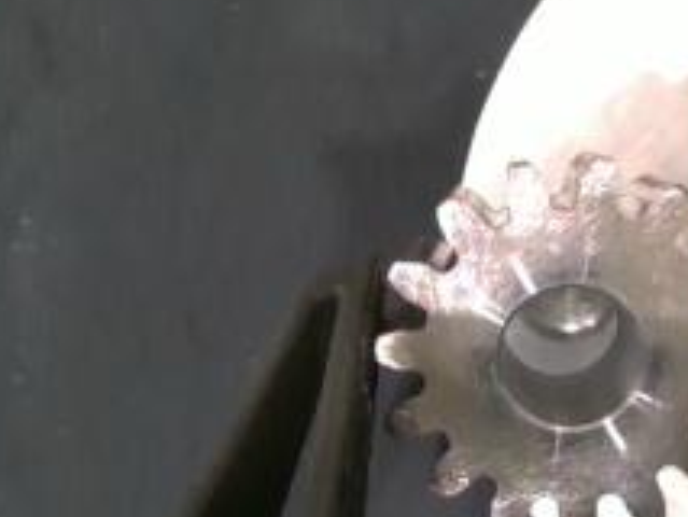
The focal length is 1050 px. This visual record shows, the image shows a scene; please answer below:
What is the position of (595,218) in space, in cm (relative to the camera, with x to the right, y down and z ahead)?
(2.7, -0.4, 10.8)

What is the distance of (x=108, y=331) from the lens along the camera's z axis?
17.6cm

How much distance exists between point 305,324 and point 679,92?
0.081 m

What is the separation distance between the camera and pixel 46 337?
17.8 centimetres

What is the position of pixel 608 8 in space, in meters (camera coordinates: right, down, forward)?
(0.040, -0.038, 0.156)

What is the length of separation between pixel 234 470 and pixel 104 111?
3.78 inches

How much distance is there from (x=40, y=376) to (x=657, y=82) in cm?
11.0

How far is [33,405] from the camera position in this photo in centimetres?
17.9

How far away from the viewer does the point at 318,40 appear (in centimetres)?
16.8

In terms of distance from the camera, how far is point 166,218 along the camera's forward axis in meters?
0.173

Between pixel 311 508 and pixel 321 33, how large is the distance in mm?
99

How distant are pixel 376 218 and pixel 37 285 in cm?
5.6

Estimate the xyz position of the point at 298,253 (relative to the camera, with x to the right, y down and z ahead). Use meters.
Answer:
(-0.007, -0.001, 0.171)

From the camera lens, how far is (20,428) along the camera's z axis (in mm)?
180

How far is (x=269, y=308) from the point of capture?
173mm

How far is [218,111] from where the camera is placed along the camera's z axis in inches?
6.73

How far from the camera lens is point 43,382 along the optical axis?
17.9 cm
